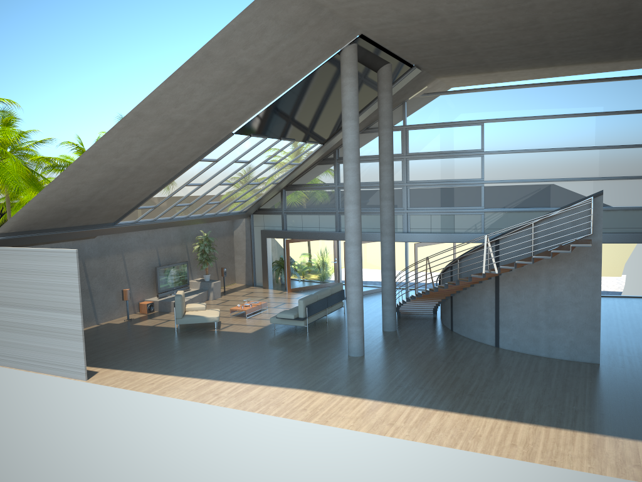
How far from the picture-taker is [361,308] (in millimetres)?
12640

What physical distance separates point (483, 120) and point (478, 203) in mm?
2540

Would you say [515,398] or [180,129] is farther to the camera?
[180,129]

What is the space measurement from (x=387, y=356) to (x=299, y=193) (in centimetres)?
923

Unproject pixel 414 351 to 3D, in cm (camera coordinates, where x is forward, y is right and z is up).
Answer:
(1298, 217, -257)

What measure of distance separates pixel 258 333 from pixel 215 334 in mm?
1167

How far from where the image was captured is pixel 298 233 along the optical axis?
2029 cm

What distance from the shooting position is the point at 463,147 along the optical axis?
17406 millimetres

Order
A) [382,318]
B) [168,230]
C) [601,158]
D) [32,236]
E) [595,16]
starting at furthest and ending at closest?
[168,230], [601,158], [382,318], [32,236], [595,16]

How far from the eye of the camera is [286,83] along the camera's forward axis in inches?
489

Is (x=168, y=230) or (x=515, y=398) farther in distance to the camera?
(x=168, y=230)

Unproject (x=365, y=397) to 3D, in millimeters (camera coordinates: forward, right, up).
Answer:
(10242, 826, -2882)

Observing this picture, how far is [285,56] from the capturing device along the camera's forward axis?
36.6 ft

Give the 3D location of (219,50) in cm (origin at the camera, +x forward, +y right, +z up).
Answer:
(978, -178, 335)

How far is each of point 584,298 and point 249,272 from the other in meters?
13.6

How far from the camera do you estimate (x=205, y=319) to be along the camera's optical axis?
15.4 metres

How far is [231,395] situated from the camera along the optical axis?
10.6 metres

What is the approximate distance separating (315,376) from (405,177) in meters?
8.82

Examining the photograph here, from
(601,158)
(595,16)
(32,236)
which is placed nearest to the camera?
(595,16)

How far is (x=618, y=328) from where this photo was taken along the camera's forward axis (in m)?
14.4

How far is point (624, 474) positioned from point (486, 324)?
6.06 meters

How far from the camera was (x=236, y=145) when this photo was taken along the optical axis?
1436 cm

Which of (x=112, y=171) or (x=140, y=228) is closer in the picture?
(x=112, y=171)
